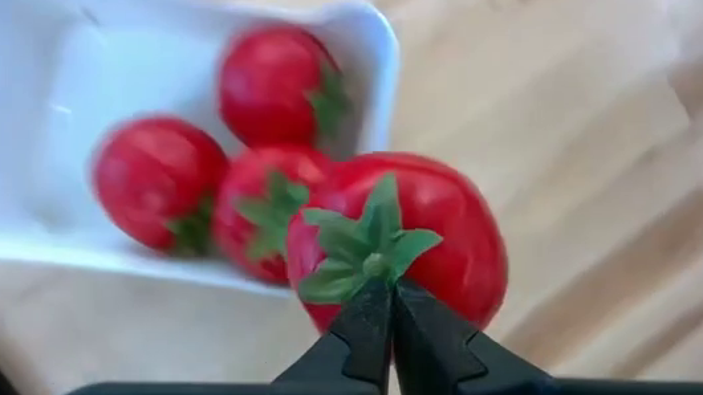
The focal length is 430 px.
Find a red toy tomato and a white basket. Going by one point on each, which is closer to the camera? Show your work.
Red toy tomato: pixel (161, 165), depth ≈ 19.4 cm
White basket: pixel (102, 49), depth ≈ 24.9 cm
Comparison: 19.4 < 24.9
Closer: red toy tomato
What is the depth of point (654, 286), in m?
0.30
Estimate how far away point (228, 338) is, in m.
0.27
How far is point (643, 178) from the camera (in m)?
0.30
